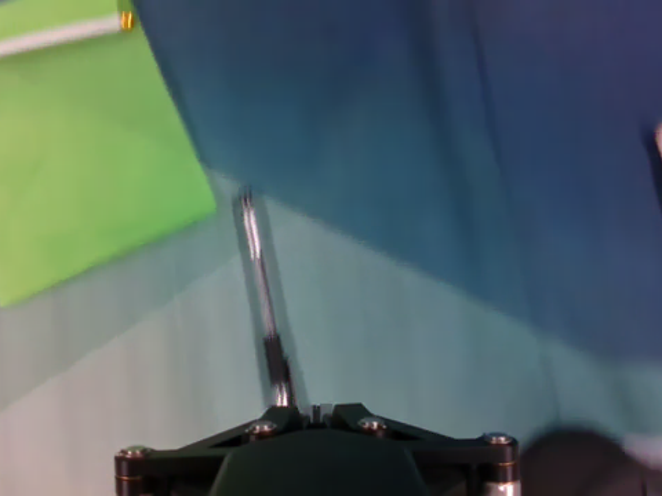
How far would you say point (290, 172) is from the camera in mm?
375

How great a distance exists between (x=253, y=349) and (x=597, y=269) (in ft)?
0.685

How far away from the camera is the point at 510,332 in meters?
0.368

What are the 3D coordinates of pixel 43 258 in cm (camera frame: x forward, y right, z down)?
(37.0, -17.1, 0.6)

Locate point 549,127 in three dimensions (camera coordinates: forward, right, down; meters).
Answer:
(0.378, 0.131, -0.072)

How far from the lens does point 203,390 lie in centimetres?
36.4

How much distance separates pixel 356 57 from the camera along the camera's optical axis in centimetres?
38.1

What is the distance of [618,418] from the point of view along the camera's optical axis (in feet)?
1.194

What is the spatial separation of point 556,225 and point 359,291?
0.405 ft

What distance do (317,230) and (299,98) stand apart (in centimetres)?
8.1

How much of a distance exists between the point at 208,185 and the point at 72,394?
0.482 ft

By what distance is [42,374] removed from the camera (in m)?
0.364

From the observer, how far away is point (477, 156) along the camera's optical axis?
1.235 feet

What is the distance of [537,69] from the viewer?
0.381 m

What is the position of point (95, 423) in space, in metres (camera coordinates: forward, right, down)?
(0.362, -0.138, 0.103)

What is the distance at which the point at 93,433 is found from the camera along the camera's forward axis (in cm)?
36.2

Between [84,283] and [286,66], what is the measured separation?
0.177 m
